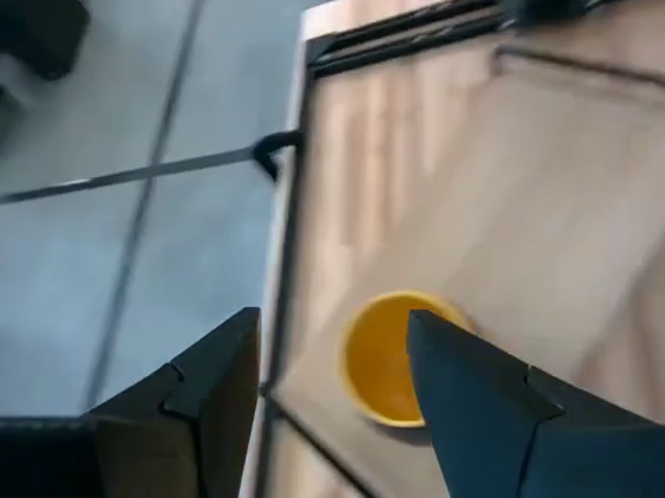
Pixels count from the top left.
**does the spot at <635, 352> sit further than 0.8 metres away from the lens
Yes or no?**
no

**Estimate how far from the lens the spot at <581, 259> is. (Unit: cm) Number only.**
38.6

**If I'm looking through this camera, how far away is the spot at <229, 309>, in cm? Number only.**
153.1

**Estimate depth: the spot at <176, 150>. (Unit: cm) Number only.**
200.2

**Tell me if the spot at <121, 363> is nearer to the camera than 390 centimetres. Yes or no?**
yes

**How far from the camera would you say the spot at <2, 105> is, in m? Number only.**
2.857

